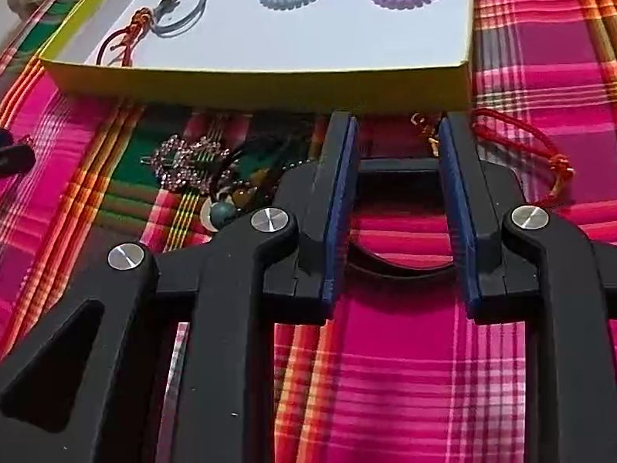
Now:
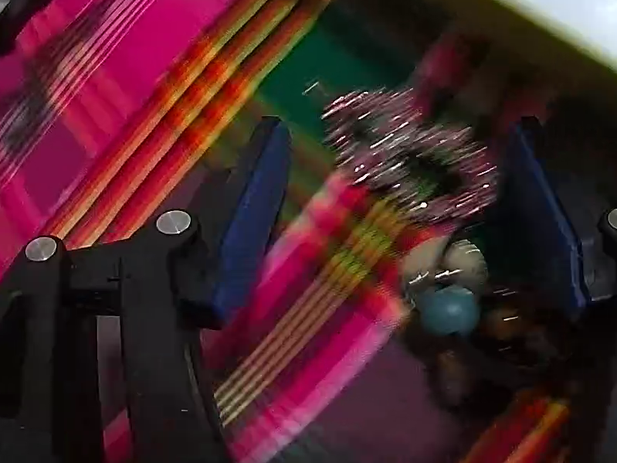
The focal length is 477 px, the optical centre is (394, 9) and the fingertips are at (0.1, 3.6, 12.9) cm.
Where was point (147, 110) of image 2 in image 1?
[58, 214]
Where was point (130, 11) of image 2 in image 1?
[33, 179]
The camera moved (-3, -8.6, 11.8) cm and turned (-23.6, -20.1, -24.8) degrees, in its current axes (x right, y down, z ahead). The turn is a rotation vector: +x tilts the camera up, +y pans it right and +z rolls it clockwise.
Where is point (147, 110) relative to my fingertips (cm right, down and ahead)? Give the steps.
In image 1: (58, 214)
Lens distortion: noticeable, but triangulation still works here
Corrected for the turn = (58, 214) rotated by (23.6, 20.1, 24.8) degrees = (264, -101)
Disparity in y = -101 - 110 = -211 px
Pixels from centre = -101 - 9 = -110 px
Depth = (focal length * move down - pixels from centre * move ahead) / disparity = (477 * (-8.6) - (-110) * 11.8) / (-211) = (-4102.2 - (-1298)) / (-211) = -2804.2 / (-211) = 13.3 cm
Right of the camera ~ -7.8 cm
Down from the camera ~ 3.2 cm
From the fingertips = (right, down, depth) - fingertips = (-7.8, 3.2, 13.3) - (0.1, 3.6, 12.9) = (-7.9, -0.4, 0.4) cm
Between the fingers? no
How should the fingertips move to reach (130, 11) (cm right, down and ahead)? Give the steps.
In image 1: (33, 179)
Lens distortion: noticeable, but triangulation still works here
Corrected for the turn = (33, 179) rotated by (23.6, 20.1, 24.8) degrees = (254, -136)
Disparity in y = -136 - 11 = -147 px
Pixels from centre = -136 - 9 = -145 px
Depth = (focal length * move down - pixels from centre * move ahead) / disparity = (477 * (-8.6) - (-145) * 11.8) / (-147) = (-4102.2 - (-1711)) / (-147) = -2391.2 / (-147) = 16.3 cm
Right of the camera ~ -10.1 cm
Down from the camera ~ 0.1 cm
From the fingertips = (right, down, depth) - fingertips = (-10.1, 0.1, 16.3) - (0.1, 3.6, 12.9) = (-10.2, -3.5, 3.4) cm
Between the fingers? no
